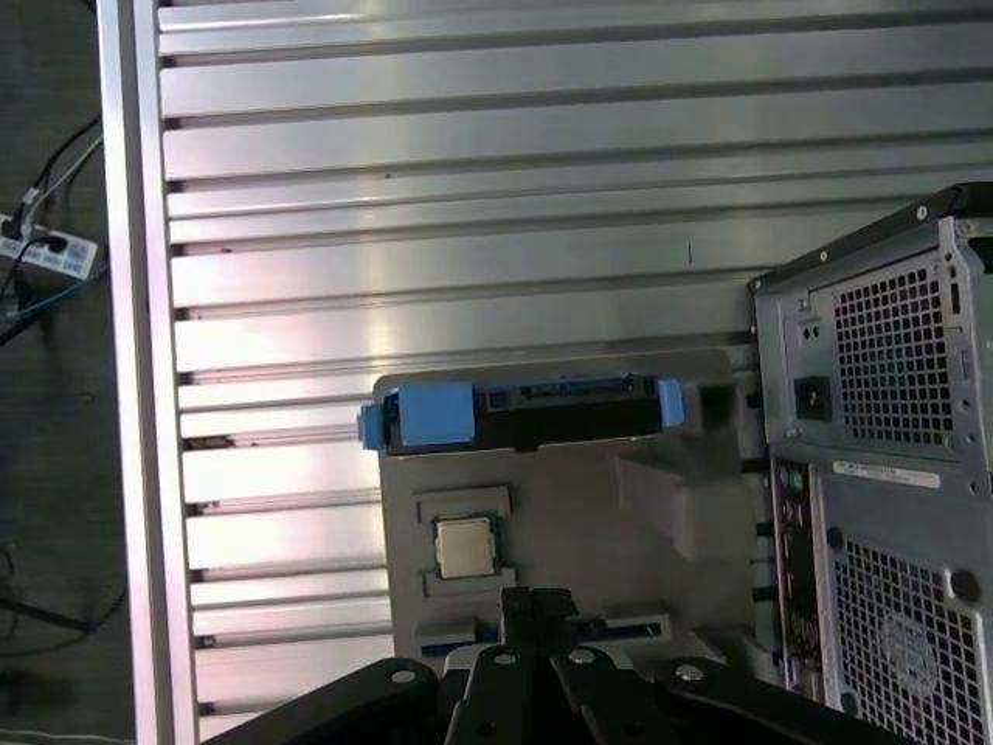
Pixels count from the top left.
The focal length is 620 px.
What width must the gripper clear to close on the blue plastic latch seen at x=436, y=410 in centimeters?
I'd put it at 2.6 cm.

